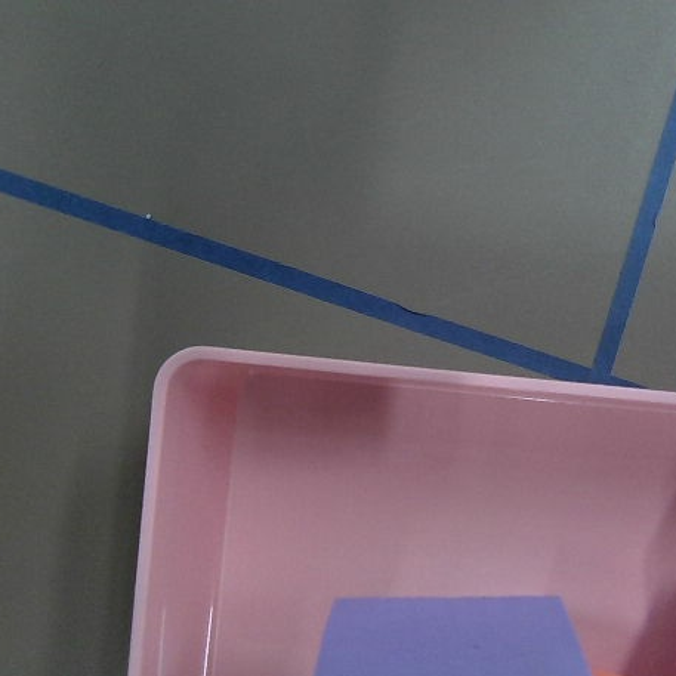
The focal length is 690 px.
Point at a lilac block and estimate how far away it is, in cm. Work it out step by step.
Location: (472, 651)
Edges: (321, 653), (582, 653)
Apparent span = 582 - 321 = 261 px
Physical span ≈ 4.8 cm
Distance from the camera = focal length × physical span / apparent span = 690 × 4.8 / 261 = 12.7 cm
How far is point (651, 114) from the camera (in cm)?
33.2
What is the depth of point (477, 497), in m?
0.33
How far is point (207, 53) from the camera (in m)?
0.32
